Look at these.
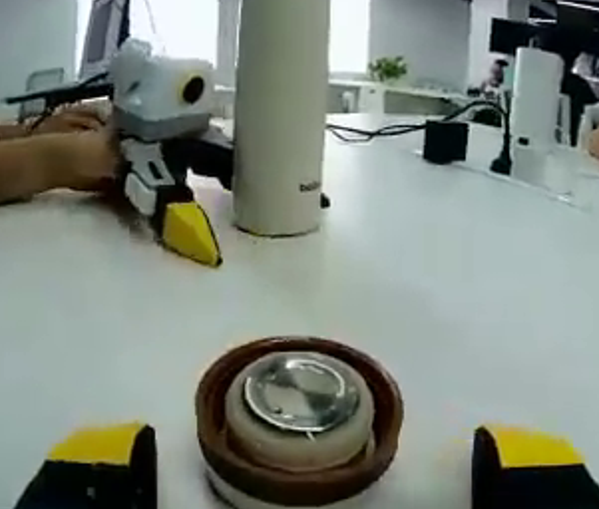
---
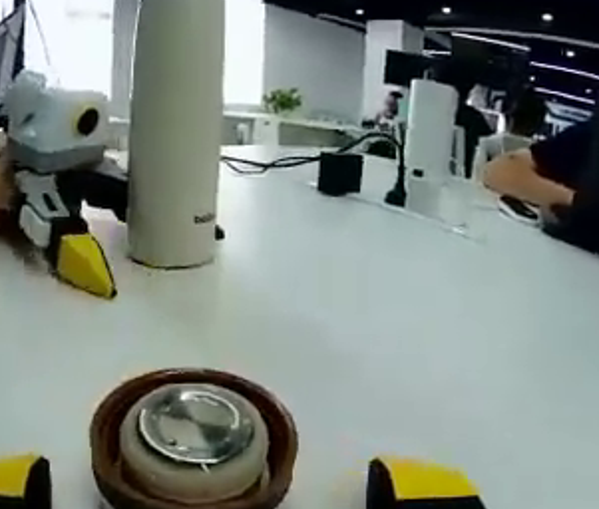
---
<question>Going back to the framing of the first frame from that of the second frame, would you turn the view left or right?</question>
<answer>Left</answer>
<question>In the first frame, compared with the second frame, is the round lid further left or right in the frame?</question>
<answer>Right</answer>
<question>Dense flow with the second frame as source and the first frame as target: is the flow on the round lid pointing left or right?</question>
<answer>Right</answer>
